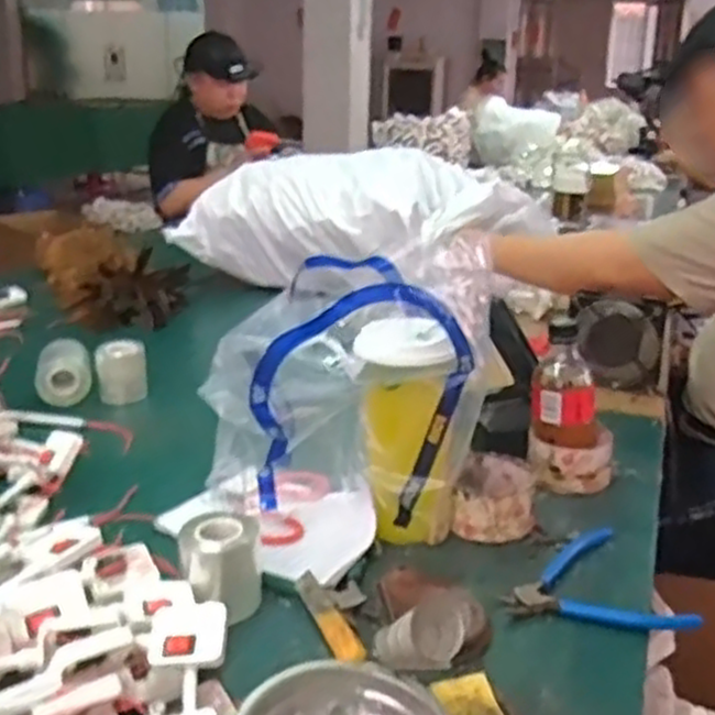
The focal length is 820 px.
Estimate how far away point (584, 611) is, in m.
0.648
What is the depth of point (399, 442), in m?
0.675
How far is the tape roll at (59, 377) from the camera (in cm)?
102.4
